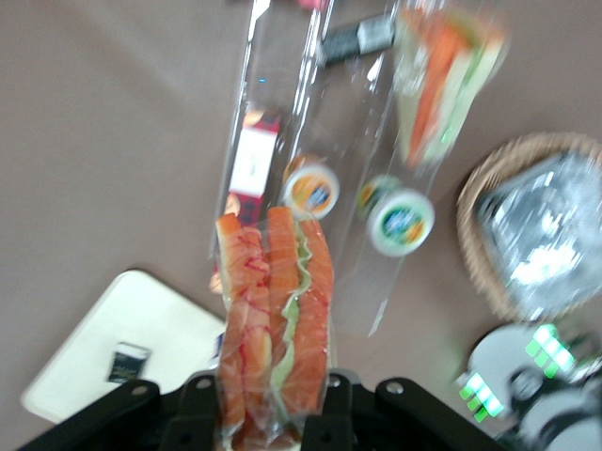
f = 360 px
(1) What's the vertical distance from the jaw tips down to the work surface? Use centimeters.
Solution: 40.9 centimeters
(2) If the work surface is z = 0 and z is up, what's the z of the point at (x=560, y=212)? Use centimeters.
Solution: 7.4 centimeters
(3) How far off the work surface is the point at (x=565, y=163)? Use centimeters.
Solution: 6.5 centimeters
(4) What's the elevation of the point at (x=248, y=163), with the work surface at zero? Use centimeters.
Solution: 11.2 centimeters
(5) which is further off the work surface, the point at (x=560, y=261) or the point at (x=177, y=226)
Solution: the point at (x=560, y=261)
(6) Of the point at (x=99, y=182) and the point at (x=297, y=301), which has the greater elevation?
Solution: the point at (x=297, y=301)
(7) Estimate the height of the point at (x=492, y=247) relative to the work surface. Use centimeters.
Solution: 6.3 centimeters
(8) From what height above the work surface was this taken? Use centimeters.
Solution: 53.4 centimeters
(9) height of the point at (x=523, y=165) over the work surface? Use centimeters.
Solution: 3.9 centimeters
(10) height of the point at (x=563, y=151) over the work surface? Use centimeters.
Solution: 5.0 centimeters
